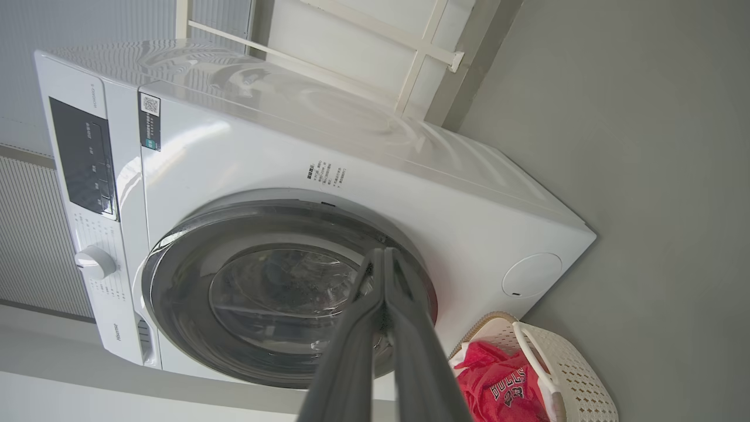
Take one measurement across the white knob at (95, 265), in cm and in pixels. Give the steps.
Actual size ≈ 5.1 cm
Opposite edges: (85, 248), (103, 277)
Size in pixels = √((103 − 85)² + (277 − 248)²) = 34 px
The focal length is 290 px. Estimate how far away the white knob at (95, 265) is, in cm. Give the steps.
Depth = focal length × actual size ÷ size in pixels = 290 × 5.1 ÷ 34 = 43.5 cm
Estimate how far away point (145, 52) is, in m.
0.387
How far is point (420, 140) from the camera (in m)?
0.515
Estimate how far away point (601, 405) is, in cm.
34.6
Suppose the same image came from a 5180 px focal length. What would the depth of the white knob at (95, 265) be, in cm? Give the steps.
Depth = focal length × actual size ÷ size in pixels = 5180 × 5.1 ÷ 34 = 777.0 cm
